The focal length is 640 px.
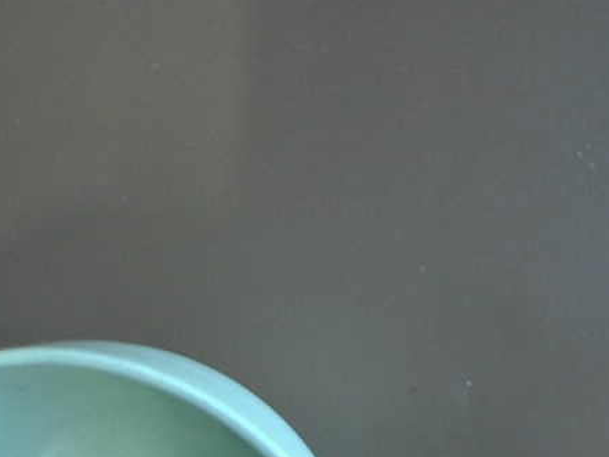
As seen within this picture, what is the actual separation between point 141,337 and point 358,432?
0.223 feet

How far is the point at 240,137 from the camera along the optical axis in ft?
0.576

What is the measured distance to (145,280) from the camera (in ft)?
0.604

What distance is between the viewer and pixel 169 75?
0.577 ft

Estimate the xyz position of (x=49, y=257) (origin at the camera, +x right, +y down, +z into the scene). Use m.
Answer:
(-0.075, 0.009, 0.187)

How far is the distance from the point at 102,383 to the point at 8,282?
42 mm

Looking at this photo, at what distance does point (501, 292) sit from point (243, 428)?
79 mm

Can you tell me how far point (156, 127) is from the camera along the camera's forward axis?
7.02 inches

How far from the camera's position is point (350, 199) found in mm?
174

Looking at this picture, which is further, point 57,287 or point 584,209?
point 57,287

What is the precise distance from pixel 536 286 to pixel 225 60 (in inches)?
4.07

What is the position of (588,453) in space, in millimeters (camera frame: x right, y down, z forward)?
(77, 61, 174)

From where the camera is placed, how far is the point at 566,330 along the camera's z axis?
0.561 ft

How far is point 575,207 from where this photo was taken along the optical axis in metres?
0.167

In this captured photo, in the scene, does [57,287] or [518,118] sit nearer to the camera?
[518,118]

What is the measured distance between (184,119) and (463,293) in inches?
3.55

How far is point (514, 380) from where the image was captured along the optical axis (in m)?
0.174

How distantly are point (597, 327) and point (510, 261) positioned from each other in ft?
0.093

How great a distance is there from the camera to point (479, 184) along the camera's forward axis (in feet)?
0.555

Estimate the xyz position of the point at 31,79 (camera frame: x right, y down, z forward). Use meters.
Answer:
(-0.078, -0.043, 0.181)
